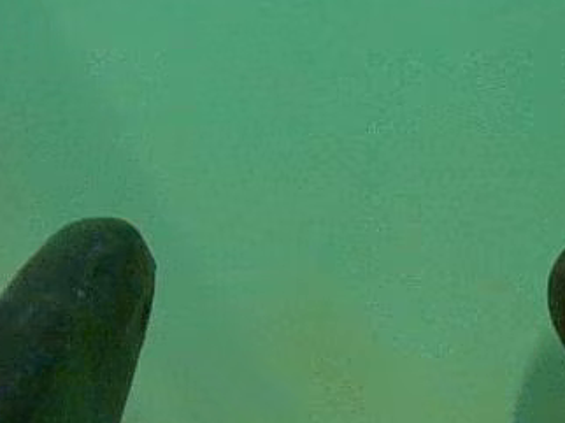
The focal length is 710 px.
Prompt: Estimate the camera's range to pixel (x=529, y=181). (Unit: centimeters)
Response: 13.9 centimeters

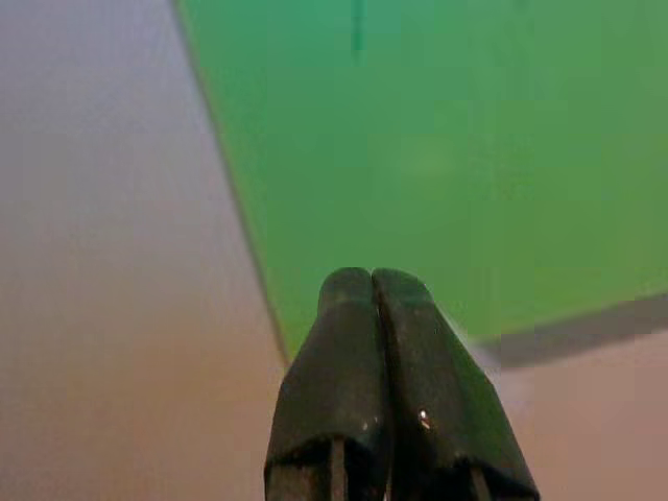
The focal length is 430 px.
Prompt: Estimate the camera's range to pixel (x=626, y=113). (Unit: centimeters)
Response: 30.2 centimeters

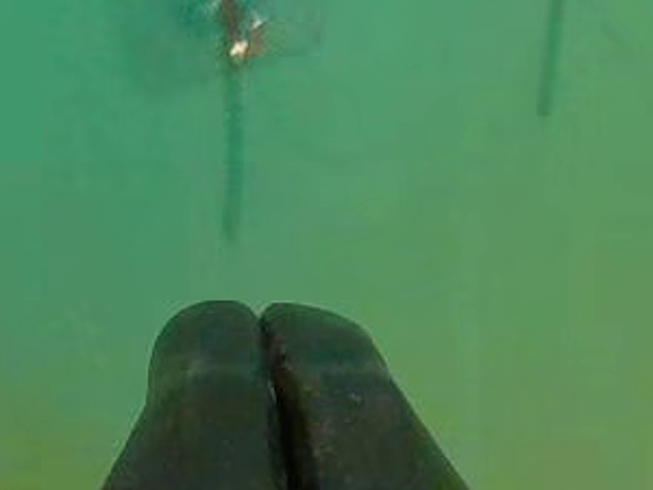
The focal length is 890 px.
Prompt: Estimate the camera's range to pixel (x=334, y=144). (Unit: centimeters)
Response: 25.2 centimeters

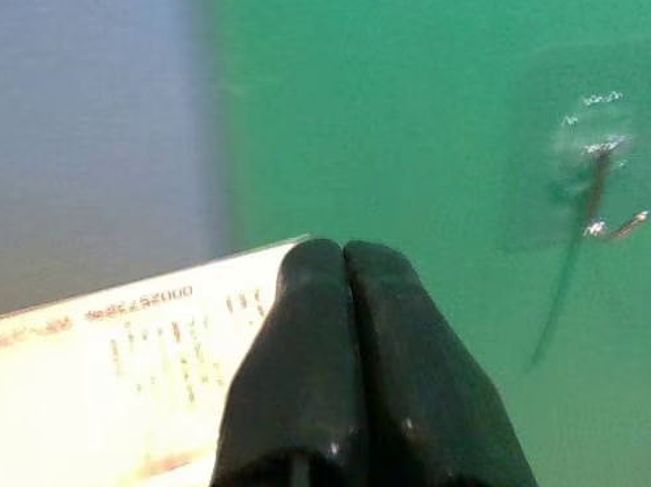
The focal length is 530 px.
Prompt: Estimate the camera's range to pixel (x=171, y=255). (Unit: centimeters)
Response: 20.3 centimeters

